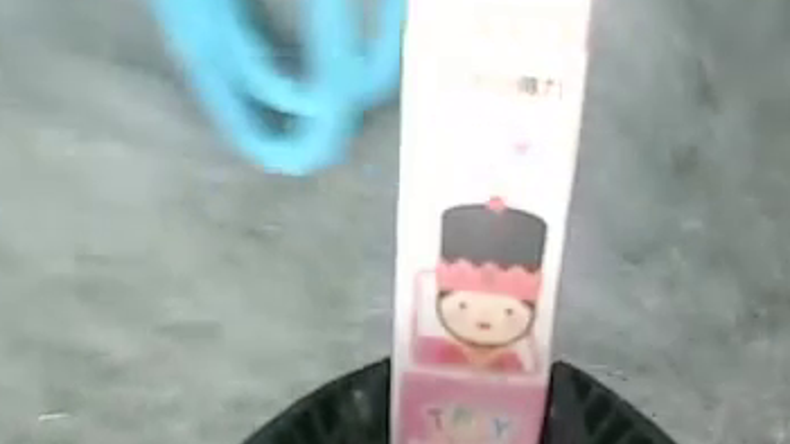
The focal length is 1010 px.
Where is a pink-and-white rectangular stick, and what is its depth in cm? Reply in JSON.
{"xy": [490, 145], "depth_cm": 11.0}
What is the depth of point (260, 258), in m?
0.206
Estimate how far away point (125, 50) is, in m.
0.197
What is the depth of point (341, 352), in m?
0.210
